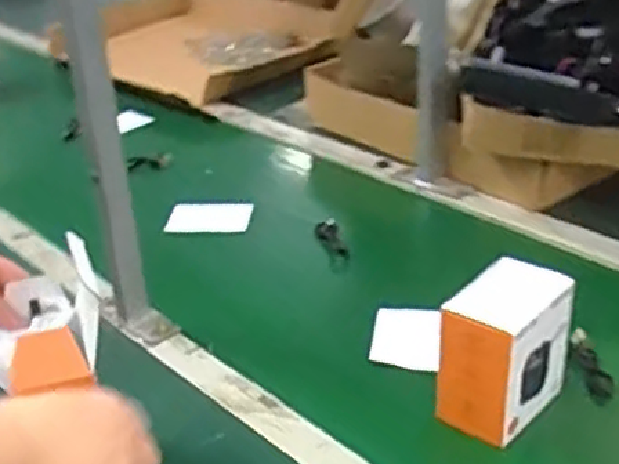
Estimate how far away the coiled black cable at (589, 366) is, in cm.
79.3
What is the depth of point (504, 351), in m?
0.697
